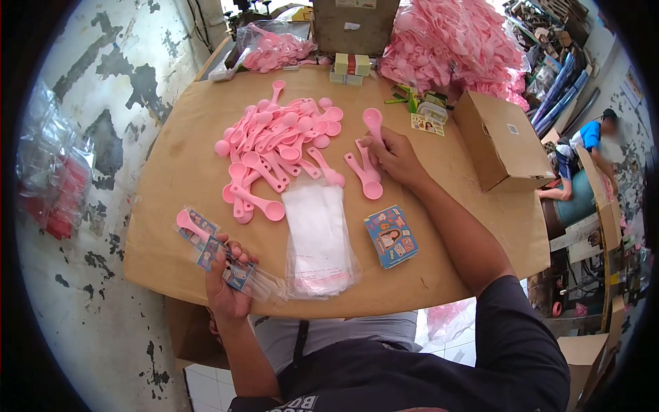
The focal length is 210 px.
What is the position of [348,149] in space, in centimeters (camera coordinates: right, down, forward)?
(2.3, -10.9, 44.1)

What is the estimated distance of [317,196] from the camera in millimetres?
387

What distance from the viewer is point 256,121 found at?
0.430 metres

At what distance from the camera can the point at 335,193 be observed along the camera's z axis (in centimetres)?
38.9

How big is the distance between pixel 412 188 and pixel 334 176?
0.495 feet

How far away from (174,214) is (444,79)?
77.5 centimetres

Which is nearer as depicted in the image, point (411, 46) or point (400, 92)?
point (411, 46)

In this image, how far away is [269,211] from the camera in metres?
0.365

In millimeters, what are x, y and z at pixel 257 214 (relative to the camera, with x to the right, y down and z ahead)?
(-148, 25, 373)

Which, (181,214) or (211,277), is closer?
(211,277)

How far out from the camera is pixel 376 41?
1.484 ft

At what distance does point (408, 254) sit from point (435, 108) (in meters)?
0.408

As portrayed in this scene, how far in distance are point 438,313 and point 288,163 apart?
0.609 meters

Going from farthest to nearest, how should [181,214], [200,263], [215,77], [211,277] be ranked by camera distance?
[215,77]
[181,214]
[200,263]
[211,277]

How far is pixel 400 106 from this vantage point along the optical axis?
0.511 meters

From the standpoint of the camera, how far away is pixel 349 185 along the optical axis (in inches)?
16.17

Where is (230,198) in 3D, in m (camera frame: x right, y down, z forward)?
(-0.201, -0.003, 0.362)

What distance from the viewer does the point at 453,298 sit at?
1.096ft

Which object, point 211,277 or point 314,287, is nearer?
point 211,277

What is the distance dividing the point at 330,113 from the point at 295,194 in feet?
0.673

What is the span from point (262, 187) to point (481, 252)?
427mm

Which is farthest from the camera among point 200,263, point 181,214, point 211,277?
point 181,214

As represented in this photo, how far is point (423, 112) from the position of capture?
0.499 m
